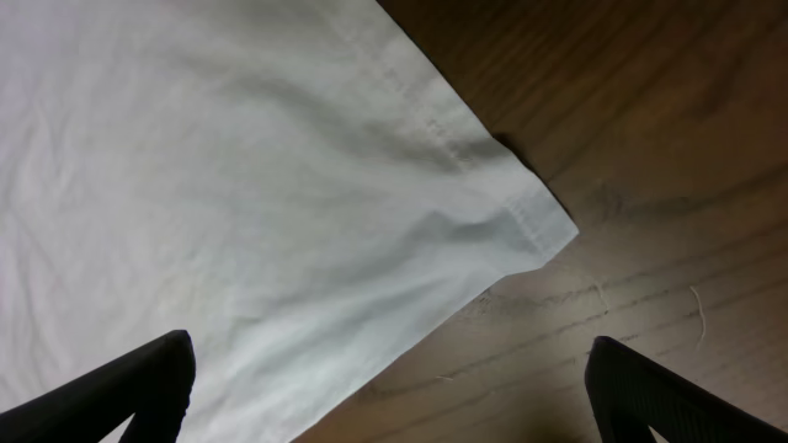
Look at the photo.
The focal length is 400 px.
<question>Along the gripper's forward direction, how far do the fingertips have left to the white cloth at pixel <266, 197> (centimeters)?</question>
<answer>12.0 cm</answer>
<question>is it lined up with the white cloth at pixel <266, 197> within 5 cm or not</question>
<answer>no</answer>
